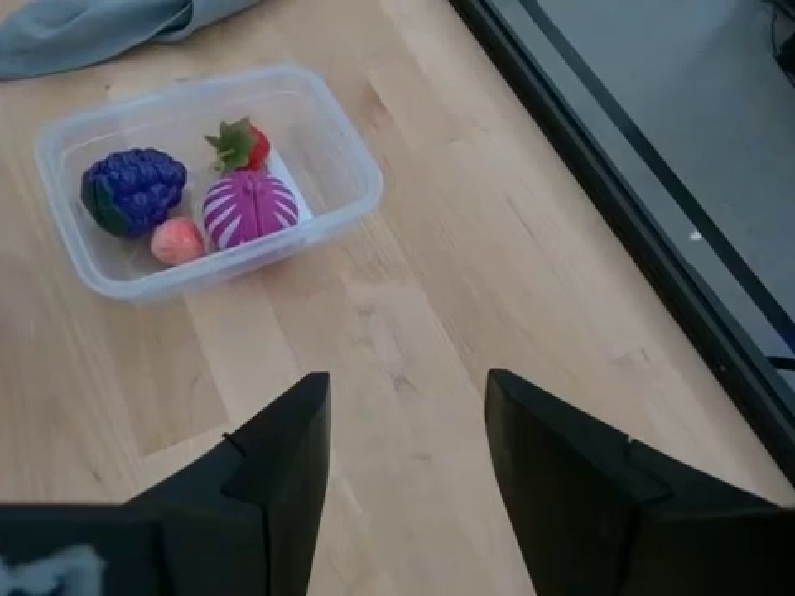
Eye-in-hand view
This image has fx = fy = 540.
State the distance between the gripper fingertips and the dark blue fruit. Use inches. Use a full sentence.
The dark blue fruit is located 9.6 inches from the end effector's fingertips.
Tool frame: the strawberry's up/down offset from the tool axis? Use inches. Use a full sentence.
The up/down offset of the strawberry from the tool axis, in the end effector's frame, is 1.1 inches up.
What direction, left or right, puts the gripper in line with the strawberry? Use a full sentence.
Aligning the TCP with the strawberry requires a shift to the left.
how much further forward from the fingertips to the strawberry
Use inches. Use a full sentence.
The approach depth from the fingertips to the strawberry is about 10.0 inches.
